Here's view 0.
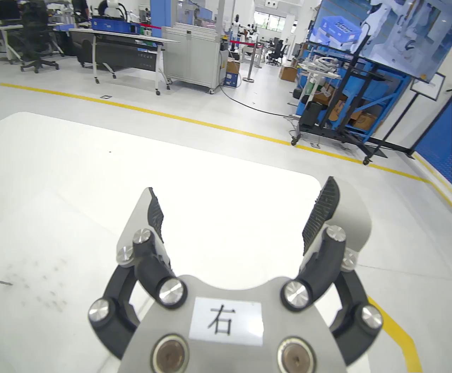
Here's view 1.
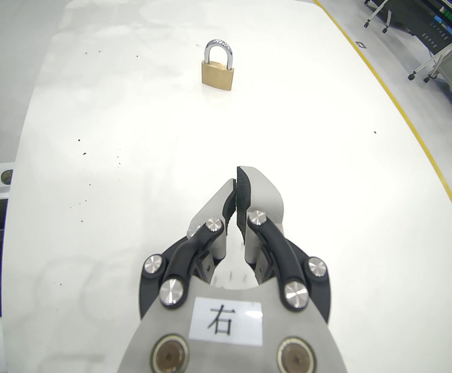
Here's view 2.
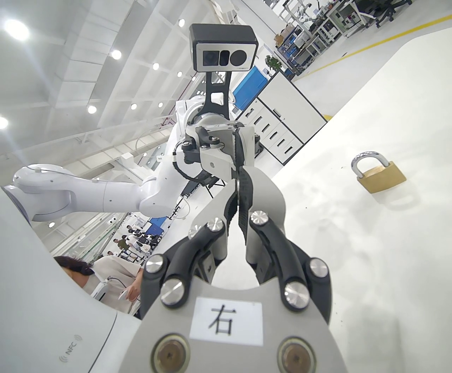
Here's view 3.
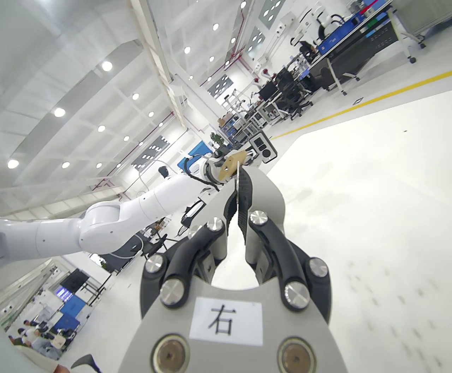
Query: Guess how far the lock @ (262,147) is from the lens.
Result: 0.36 meters
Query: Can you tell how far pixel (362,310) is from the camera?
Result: 0.16 meters
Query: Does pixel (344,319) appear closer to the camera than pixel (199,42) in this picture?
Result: Yep
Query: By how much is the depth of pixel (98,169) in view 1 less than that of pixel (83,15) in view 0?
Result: 2.54 meters
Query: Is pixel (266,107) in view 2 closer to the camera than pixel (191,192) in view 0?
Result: Nope
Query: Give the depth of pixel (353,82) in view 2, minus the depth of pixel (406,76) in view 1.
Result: 0.45 meters
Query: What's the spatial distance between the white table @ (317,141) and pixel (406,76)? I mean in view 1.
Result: 2.68 meters
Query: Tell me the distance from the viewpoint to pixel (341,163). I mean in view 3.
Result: 0.36 meters
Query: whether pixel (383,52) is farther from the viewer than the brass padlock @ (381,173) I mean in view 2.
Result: Yep
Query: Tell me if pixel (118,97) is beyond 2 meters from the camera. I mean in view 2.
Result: Yep
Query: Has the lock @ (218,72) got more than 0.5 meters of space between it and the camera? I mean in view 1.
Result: Nope
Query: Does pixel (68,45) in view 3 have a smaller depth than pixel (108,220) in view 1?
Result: Nope
